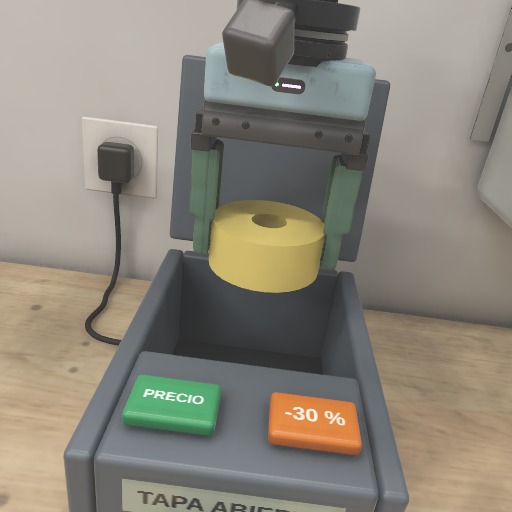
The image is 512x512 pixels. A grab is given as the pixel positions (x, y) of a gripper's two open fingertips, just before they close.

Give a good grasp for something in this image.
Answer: [[309, 392], [315, 469]]

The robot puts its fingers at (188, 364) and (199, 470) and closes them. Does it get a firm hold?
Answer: Yes

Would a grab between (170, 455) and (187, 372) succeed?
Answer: Yes

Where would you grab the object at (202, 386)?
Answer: [[163, 449], [183, 375]]

